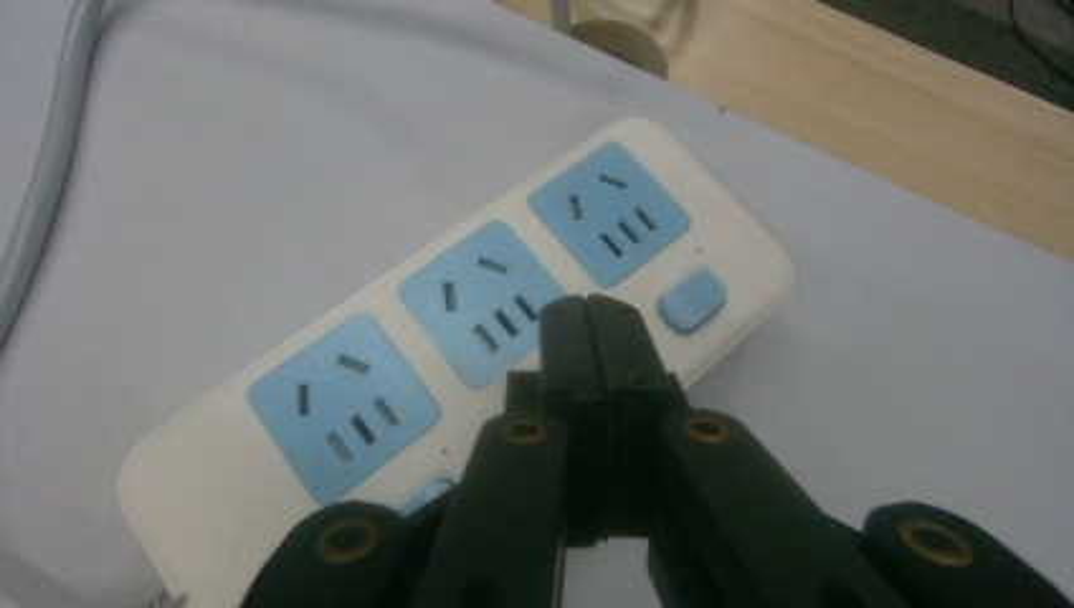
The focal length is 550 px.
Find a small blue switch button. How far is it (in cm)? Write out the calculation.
Position in the image: (692, 302)
Opposite edges: (677, 284), (709, 320)
Span in pixels = √((709 - 677)² + (320 - 284)²) = 48 px
Actual span ≈ 1.2 cm
Distance = focal length × actual span / span in pixels = 550 × 1.2 / 48 = 13.8 cm
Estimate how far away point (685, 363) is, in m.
0.139
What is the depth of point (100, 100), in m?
0.182
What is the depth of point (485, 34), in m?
0.204
